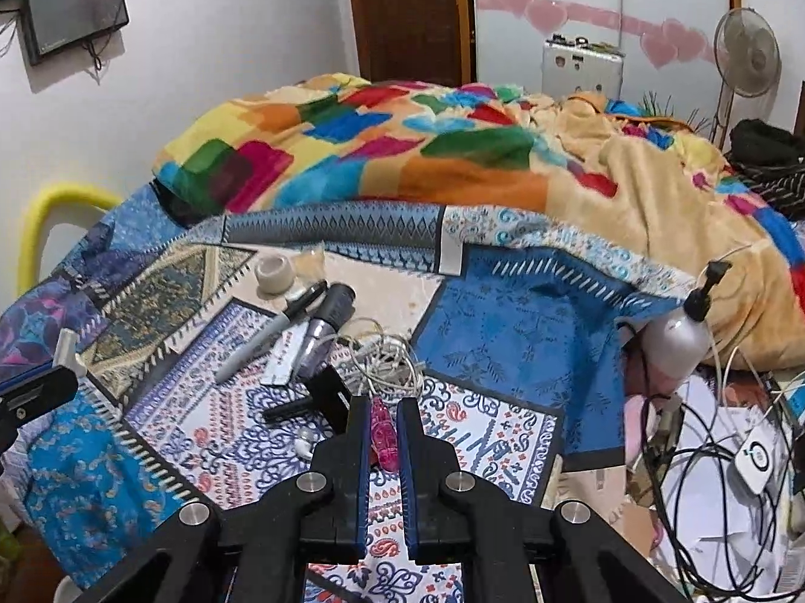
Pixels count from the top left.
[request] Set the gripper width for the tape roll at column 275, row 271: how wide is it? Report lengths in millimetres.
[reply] ~38 millimetres
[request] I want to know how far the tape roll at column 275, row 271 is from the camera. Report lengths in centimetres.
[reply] ~37.1 centimetres
